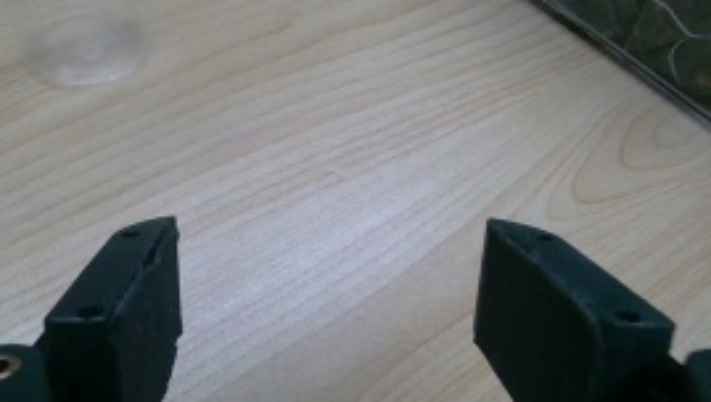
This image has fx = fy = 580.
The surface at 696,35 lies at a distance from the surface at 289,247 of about 7 inches.
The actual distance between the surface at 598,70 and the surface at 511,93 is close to 2 inches.
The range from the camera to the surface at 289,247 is 7 inches.
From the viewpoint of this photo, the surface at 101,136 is 7 inches away.
